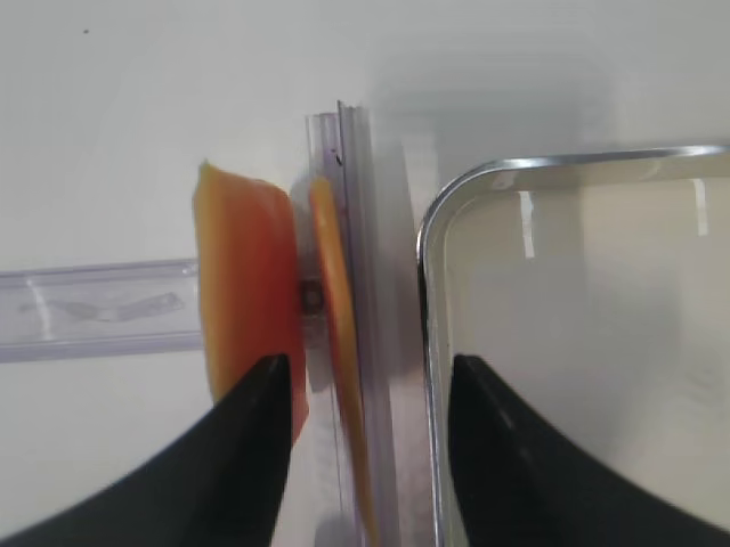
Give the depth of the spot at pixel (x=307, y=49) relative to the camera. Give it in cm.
approx. 20.3 centimeters
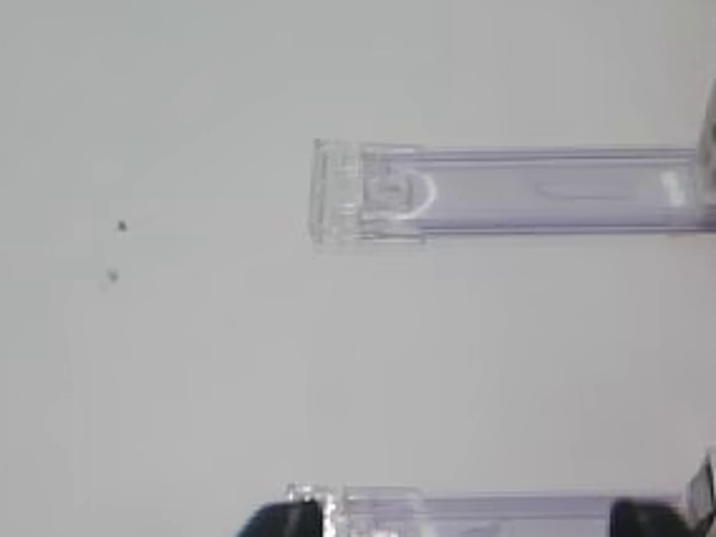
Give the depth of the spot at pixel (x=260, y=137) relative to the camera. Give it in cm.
approx. 42.5 centimeters
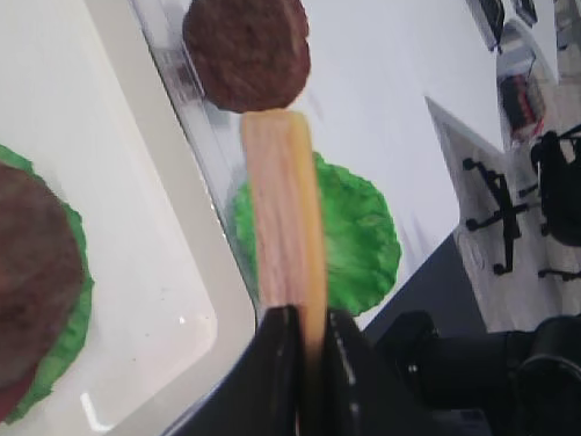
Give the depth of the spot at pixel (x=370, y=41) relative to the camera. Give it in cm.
approx. 62.6 centimeters
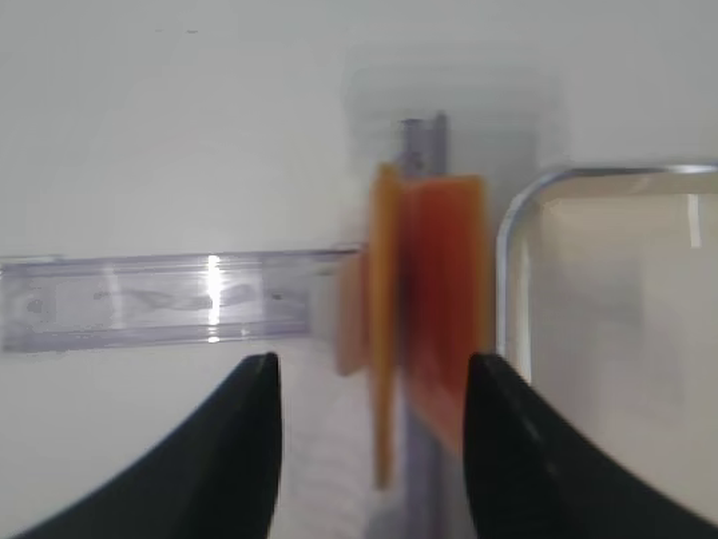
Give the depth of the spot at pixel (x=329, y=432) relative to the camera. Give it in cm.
approx. 26.9 centimeters
